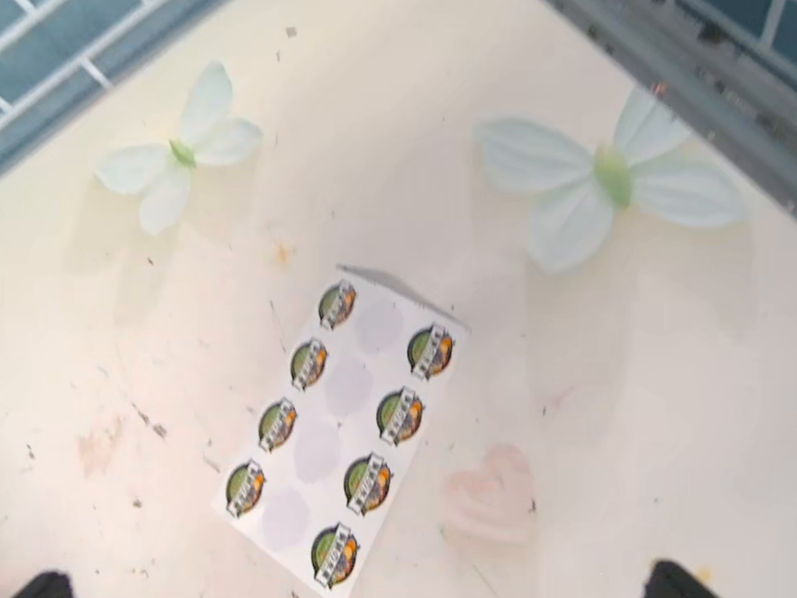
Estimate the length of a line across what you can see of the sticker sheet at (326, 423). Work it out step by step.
Real span ≈ 7.5 cm
Opposite edges: (270, 394), (409, 466)
Span in the image = √((409 - 270)² + (466 - 394)²) = 157 px
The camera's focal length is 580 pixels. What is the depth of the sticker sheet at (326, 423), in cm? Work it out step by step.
Depth = focal length × real span / span in the image = 580 × 7.5 / 157 = 27.7 cm
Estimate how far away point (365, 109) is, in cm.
33.7
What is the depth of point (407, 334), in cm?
27.1
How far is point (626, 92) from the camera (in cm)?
28.6
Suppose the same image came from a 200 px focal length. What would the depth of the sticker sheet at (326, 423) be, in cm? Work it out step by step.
Depth = focal length × real span / span in the image = 200 × 7.5 / 157 = 9.6 cm
